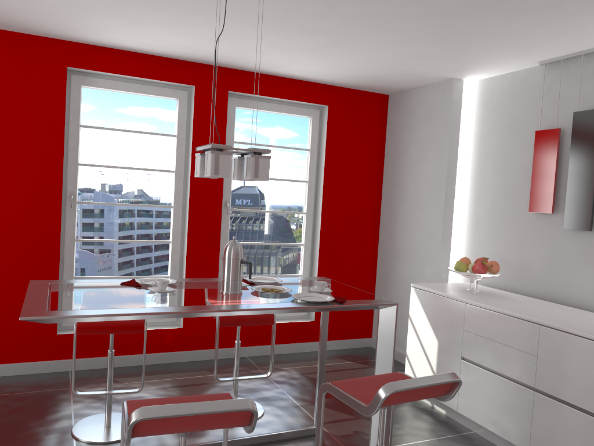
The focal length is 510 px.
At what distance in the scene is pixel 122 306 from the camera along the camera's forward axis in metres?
2.17

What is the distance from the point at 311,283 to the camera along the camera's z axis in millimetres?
3042

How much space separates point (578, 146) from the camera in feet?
11.4

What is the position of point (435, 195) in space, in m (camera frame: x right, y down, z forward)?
(1.22, -0.24, 4.55)

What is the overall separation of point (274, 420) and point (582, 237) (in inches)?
95.4

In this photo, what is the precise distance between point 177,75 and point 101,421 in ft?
8.97

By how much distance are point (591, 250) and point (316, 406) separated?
209 centimetres

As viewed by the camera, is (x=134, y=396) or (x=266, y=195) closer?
(x=134, y=396)

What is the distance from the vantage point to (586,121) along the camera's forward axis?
3431 mm

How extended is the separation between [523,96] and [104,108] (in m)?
3.35

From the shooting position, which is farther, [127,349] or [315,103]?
[315,103]

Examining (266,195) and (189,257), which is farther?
(266,195)

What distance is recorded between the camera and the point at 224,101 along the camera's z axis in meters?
4.53

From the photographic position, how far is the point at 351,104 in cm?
507

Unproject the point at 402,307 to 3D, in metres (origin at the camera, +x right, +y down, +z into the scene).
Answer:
(1.01, 0.81, 4.91)

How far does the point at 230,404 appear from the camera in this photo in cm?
161

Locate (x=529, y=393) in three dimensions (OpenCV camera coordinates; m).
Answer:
(1.37, 1.00, 3.02)

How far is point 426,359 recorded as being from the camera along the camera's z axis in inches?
152

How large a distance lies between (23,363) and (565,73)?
4581mm

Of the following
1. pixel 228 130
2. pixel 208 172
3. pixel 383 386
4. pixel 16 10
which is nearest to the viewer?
pixel 383 386

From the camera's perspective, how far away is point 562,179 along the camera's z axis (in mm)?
3640

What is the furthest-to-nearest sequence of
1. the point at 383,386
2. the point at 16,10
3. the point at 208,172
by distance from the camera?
the point at 16,10 > the point at 208,172 > the point at 383,386

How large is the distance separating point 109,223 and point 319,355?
218cm
